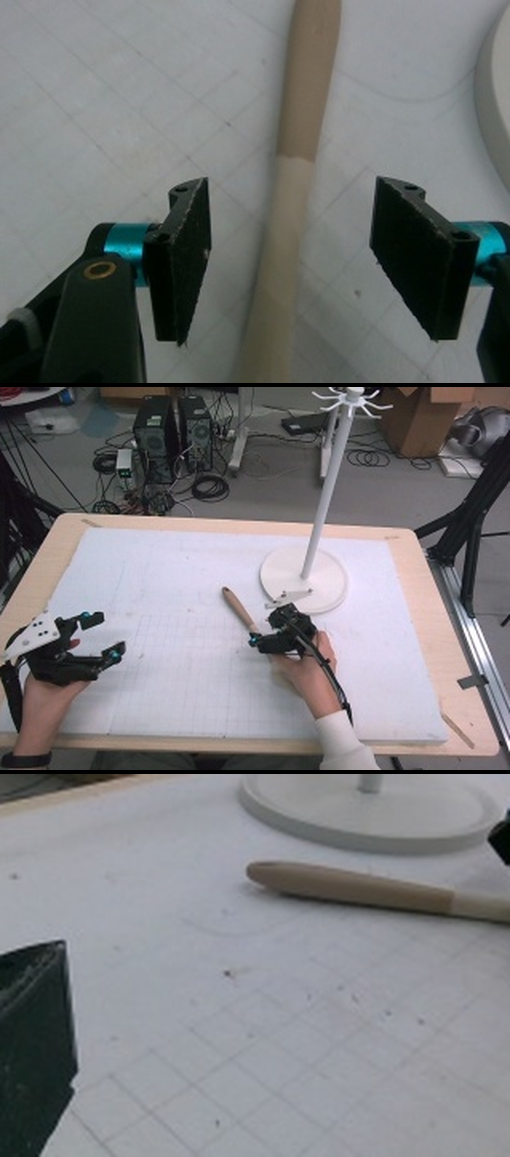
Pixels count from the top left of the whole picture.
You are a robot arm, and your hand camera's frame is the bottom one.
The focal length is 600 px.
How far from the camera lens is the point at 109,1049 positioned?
0.237 m

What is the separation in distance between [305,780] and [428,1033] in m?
0.305

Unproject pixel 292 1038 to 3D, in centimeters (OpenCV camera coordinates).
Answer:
(1.5, 3.0, 24.9)

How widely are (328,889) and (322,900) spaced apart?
12 millimetres

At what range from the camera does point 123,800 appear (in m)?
0.464

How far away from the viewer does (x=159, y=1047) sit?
0.240 metres

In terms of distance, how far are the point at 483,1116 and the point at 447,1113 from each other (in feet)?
0.043

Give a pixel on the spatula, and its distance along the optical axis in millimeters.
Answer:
(356, 886), 338 millimeters

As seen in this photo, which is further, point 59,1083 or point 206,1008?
point 206,1008

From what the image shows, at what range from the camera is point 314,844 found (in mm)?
417

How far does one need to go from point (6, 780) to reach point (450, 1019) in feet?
8.074

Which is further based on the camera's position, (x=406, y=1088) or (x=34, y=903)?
(x=34, y=903)

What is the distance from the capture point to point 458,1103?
22.6cm

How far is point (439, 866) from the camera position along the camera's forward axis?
1.317 feet

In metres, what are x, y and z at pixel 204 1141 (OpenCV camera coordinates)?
(-0.017, 0.059, 0.204)

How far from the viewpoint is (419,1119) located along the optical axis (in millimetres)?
218

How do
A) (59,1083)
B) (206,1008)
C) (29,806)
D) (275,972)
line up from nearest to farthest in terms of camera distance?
(59,1083), (206,1008), (275,972), (29,806)

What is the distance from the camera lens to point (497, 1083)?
0.236m
